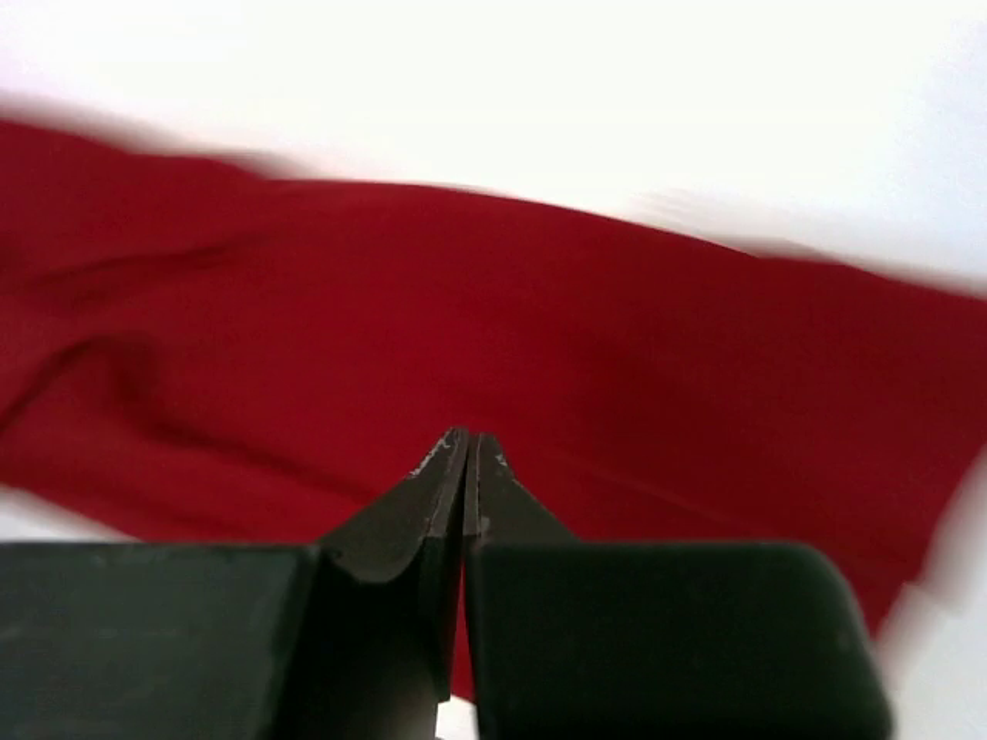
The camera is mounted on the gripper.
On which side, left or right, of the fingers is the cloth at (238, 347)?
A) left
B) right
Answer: A
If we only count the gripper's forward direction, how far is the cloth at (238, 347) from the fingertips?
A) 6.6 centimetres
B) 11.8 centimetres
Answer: B
